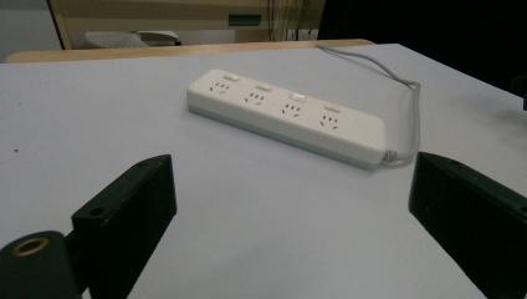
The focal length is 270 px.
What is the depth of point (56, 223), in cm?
18.0
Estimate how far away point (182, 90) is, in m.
0.34
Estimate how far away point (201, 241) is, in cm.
18.7
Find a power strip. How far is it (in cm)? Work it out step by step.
Position in the image: (298, 120)
Endpoints: (190, 84), (385, 147)
Apparent size = sqrt((385 - 190)^2 + (147 - 84)^2) = 205 px
Real size ≈ 21.5 cm
Depth = focal length * real size / apparent size = 270 * 21.5 / 205 = 28.3 cm
